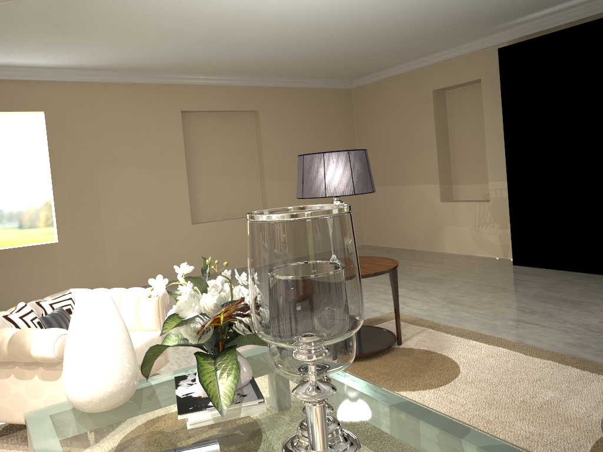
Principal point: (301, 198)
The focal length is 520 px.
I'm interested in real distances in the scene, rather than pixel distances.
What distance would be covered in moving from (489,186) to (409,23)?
203 centimetres

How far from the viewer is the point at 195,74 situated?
613 centimetres

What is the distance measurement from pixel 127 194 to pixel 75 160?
634mm

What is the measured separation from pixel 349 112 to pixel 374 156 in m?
0.76

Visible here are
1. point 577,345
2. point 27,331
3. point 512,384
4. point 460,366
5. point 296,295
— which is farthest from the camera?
point 577,345

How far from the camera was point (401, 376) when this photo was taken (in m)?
2.64

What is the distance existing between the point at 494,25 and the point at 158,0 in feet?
10.6

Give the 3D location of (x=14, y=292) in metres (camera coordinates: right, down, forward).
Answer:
(-2.82, 0.93, 5.13)

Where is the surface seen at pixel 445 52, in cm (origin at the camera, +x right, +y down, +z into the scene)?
(164, -165, 593)

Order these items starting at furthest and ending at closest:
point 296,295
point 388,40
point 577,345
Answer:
1. point 388,40
2. point 577,345
3. point 296,295

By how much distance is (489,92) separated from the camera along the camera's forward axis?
18.2ft

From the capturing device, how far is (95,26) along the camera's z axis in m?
4.09

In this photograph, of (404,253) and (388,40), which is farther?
(404,253)

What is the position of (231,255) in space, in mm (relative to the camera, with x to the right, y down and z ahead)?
(-862, 707, 6391)

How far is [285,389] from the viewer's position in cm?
560

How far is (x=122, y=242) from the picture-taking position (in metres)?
5.69

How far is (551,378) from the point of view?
2465mm

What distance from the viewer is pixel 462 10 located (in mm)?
4475

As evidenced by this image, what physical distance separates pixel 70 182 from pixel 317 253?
16.4 feet

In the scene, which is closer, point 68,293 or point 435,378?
point 435,378

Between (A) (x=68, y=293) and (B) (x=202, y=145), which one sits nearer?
(A) (x=68, y=293)

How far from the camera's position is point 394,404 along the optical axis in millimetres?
5114

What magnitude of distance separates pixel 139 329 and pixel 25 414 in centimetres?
507
